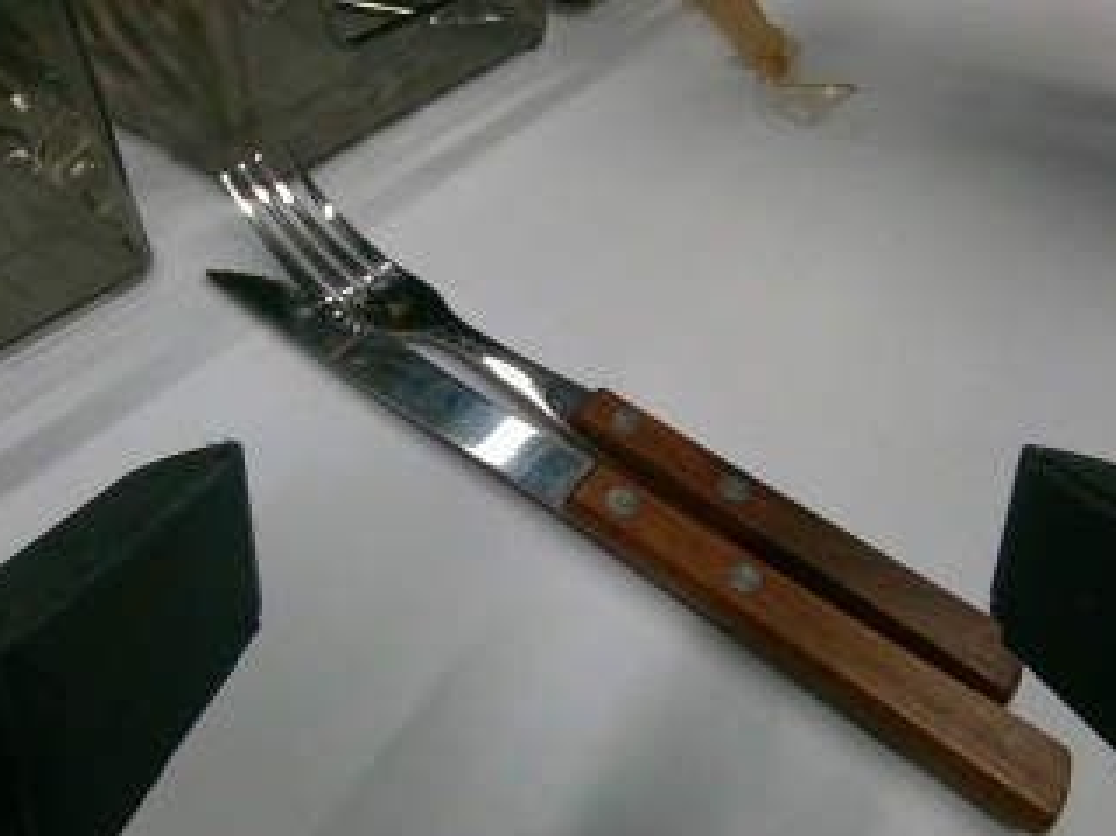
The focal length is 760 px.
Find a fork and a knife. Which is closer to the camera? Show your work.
Fork: pixel (330, 260), depth ≈ 19.4 cm
Knife: pixel (991, 757), depth ≈ 12.7 cm
Comparison: 12.7 < 19.4
Closer to the camera: knife
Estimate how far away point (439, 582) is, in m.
0.14
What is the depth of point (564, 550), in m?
0.15
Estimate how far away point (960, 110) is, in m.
0.31
